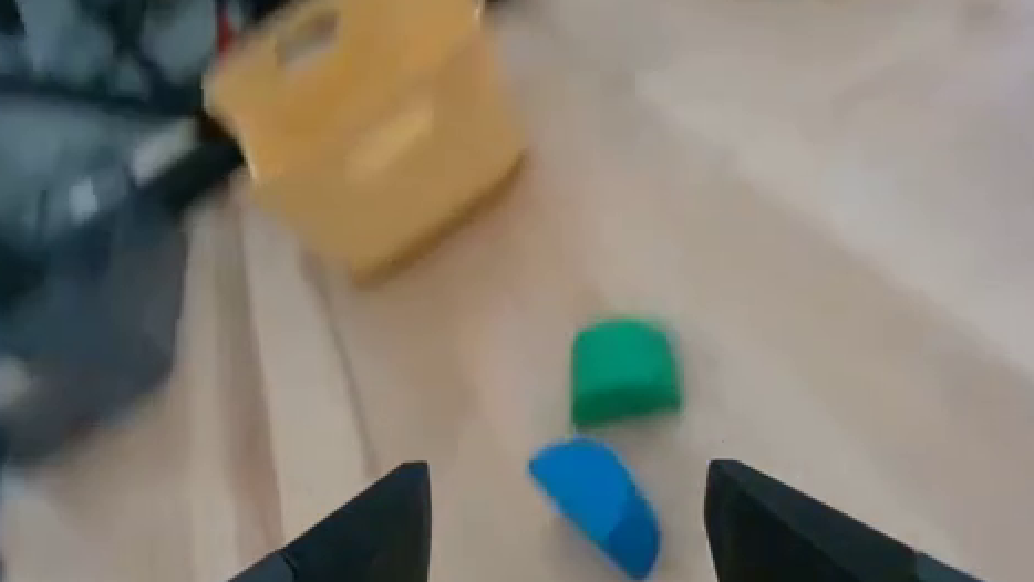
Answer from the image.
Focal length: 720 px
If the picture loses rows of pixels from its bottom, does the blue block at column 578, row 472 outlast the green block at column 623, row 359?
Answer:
no
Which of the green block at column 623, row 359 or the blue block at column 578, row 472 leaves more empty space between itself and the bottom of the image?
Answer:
the green block
